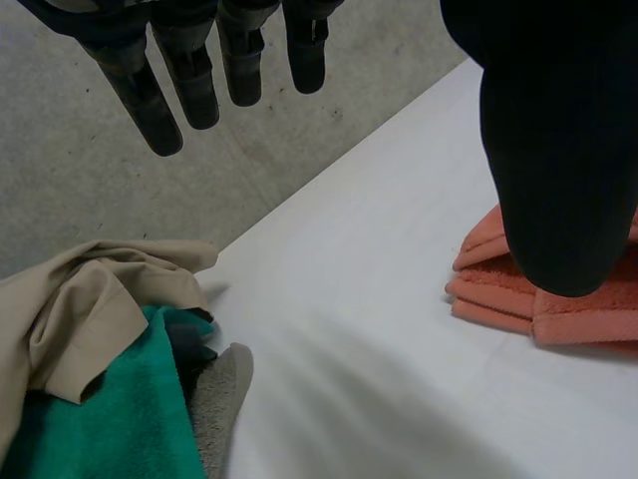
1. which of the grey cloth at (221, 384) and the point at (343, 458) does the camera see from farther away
grey cloth at (221, 384)
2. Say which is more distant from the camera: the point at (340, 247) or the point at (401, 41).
point at (401, 41)
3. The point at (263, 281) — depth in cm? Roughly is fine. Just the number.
48
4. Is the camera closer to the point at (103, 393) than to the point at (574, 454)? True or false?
False
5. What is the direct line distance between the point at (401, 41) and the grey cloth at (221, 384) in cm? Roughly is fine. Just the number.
78
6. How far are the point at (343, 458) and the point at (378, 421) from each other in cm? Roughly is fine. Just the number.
3
